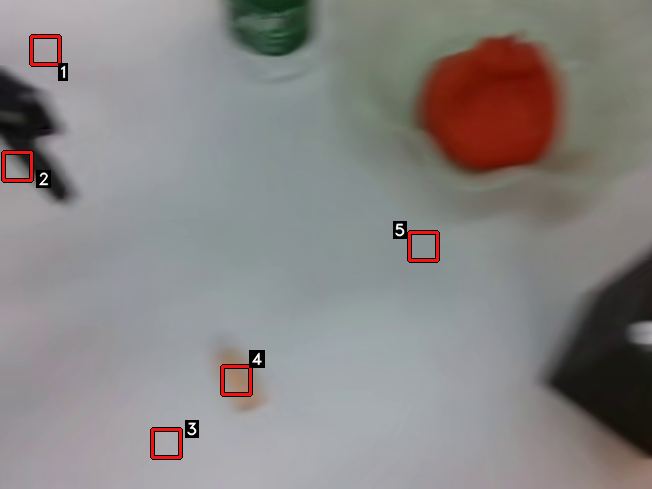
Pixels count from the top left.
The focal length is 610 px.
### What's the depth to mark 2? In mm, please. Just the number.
390

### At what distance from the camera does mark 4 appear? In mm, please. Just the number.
352

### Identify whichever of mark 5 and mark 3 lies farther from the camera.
mark 5

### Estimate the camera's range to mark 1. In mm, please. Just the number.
423

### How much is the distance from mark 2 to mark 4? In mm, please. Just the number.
194

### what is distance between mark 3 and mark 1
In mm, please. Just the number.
276

